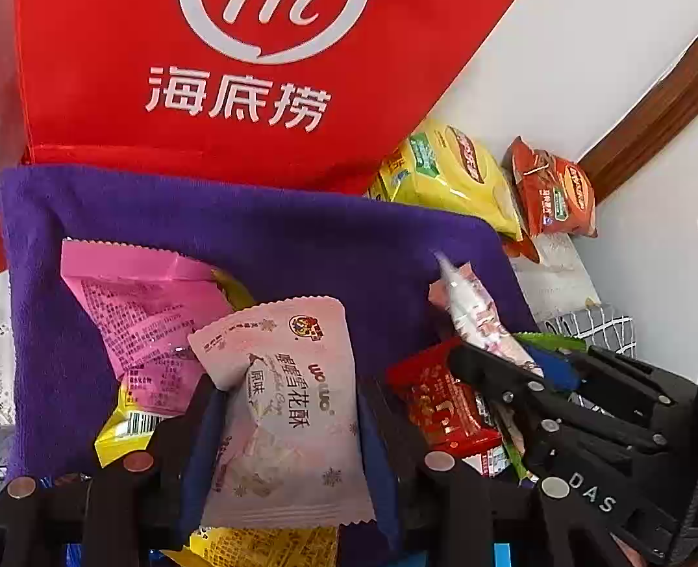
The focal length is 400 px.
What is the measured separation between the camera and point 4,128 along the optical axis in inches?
5.96

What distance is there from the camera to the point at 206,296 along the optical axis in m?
0.149

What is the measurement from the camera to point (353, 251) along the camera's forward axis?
0.269 metres

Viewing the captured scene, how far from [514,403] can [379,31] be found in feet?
0.587

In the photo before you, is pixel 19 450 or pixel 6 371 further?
pixel 6 371

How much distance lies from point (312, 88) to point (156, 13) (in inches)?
3.48

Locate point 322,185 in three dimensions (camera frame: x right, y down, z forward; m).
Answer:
(-0.016, -0.064, 0.255)

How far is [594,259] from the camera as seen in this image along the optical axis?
0.583 metres

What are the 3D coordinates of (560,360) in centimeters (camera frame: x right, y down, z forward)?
(10.6, 3.7, 17.7)

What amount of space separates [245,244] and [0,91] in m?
0.179

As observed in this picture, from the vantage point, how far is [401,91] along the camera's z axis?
0.205 metres

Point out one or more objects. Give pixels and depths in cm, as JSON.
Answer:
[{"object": "held pale pink wrapper", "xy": [287, 417], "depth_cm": 9.9}]

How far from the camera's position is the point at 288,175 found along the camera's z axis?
0.779 ft

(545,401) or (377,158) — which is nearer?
(545,401)

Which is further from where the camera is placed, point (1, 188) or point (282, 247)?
point (282, 247)

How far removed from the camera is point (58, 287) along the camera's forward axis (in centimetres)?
14.7

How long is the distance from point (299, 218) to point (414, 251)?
0.094m

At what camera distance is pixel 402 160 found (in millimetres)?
301
